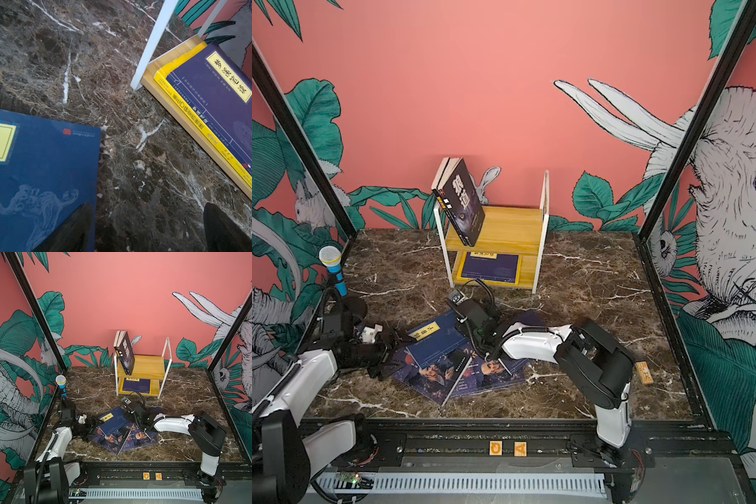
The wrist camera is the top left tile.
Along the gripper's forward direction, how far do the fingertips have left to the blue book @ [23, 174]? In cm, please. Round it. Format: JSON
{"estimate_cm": 3}

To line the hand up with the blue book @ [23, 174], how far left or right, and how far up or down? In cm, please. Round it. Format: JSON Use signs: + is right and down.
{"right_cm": -10, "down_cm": 0}

